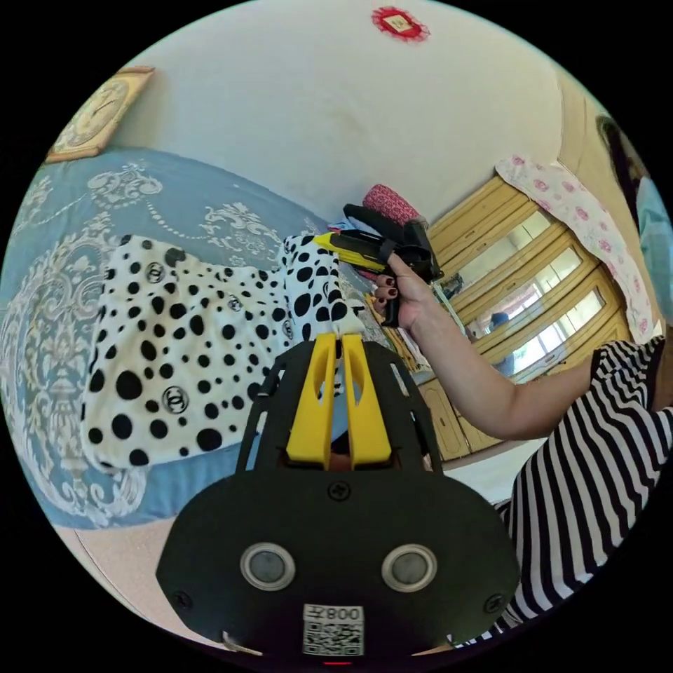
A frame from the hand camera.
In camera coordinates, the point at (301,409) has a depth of 0.077m.
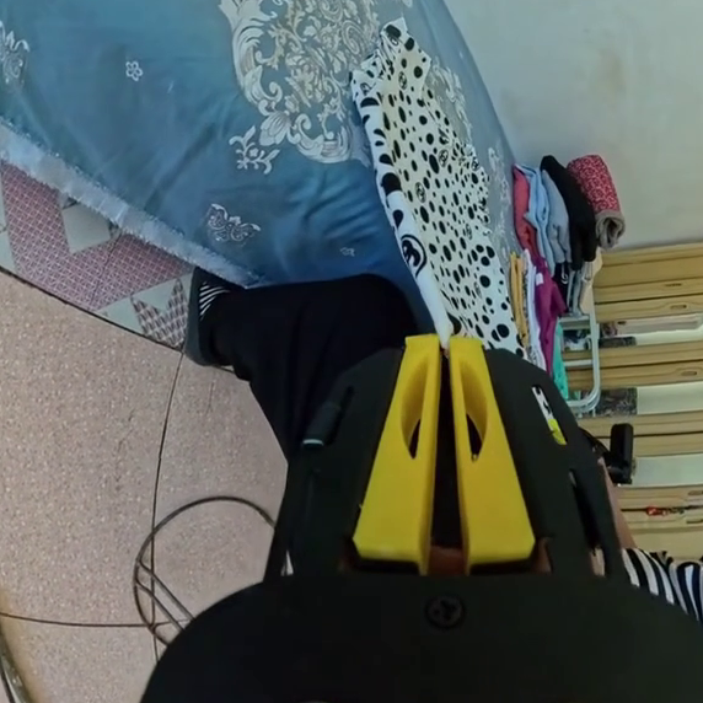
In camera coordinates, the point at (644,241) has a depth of 1.699m.
